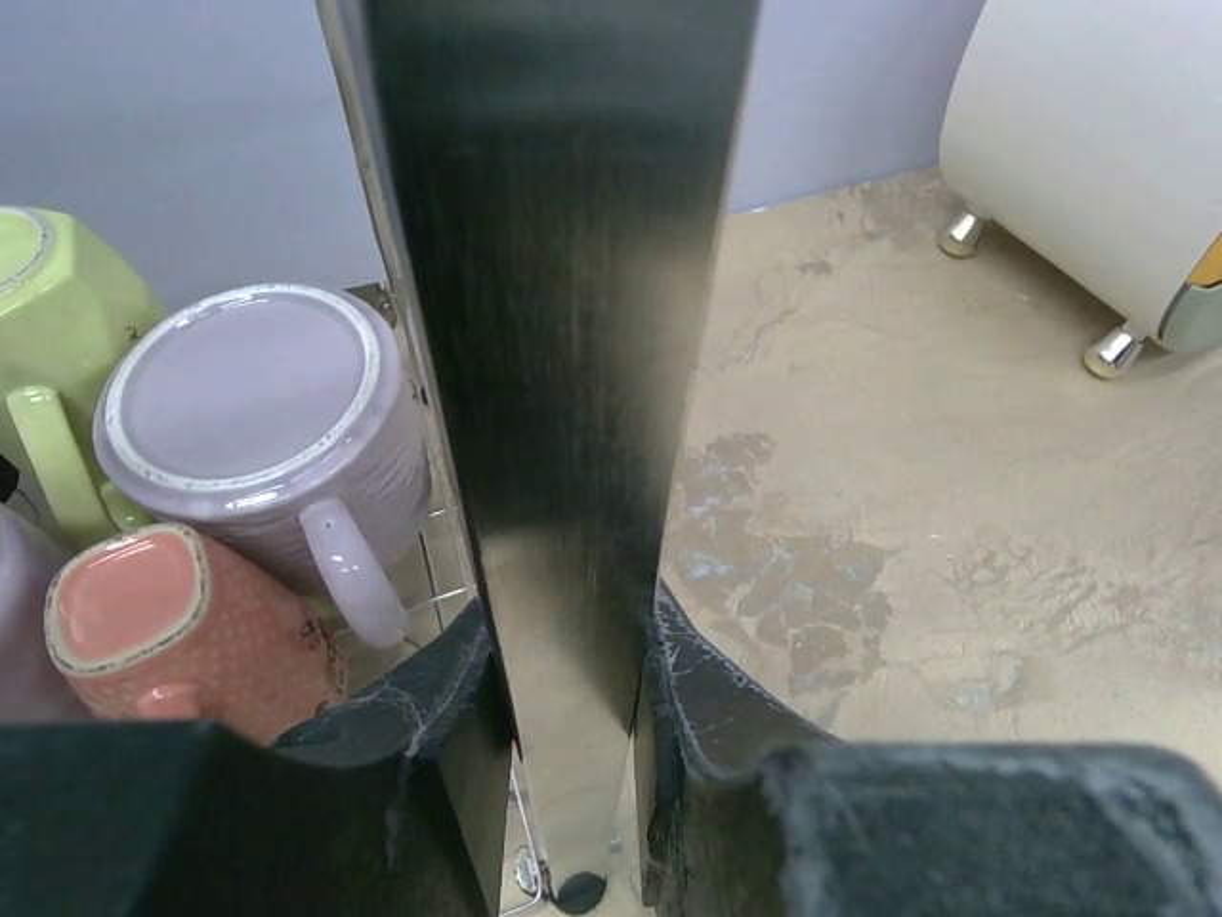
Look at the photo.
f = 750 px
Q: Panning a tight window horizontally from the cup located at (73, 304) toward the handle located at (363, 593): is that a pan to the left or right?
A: Right.
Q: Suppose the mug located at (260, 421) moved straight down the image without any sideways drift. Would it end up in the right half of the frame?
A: No.
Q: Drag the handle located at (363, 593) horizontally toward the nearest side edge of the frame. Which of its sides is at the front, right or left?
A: Left.
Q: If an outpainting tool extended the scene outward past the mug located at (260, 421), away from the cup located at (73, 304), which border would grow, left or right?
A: Right.
